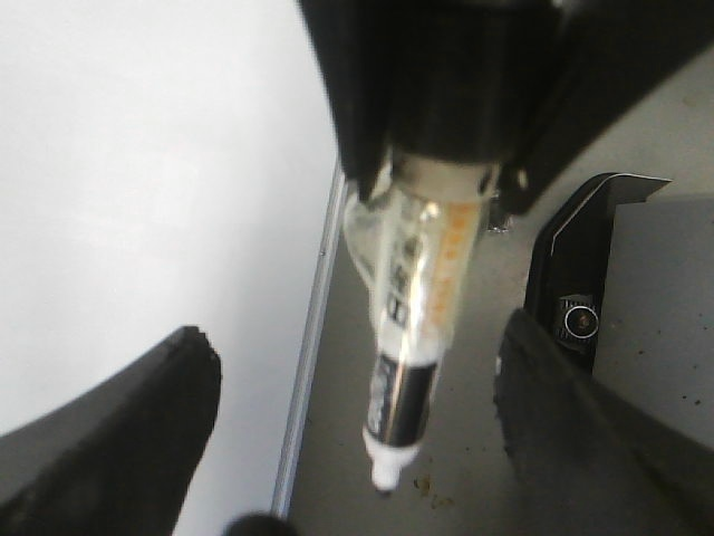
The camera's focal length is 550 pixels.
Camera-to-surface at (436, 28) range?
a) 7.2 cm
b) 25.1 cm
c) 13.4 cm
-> a
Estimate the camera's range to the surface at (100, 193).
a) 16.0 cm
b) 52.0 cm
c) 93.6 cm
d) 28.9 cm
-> d
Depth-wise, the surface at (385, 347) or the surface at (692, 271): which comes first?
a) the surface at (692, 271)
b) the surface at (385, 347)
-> b
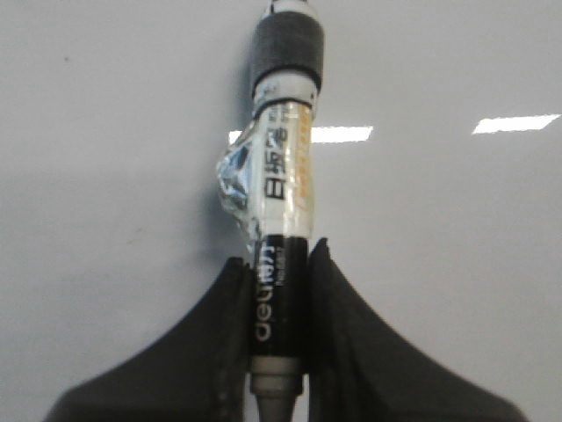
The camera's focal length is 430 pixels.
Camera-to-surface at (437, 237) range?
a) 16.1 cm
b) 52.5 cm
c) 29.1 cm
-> a
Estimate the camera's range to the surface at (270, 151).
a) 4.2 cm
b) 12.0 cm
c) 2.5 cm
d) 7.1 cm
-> b
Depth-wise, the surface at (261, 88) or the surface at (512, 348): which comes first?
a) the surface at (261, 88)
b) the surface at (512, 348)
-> a
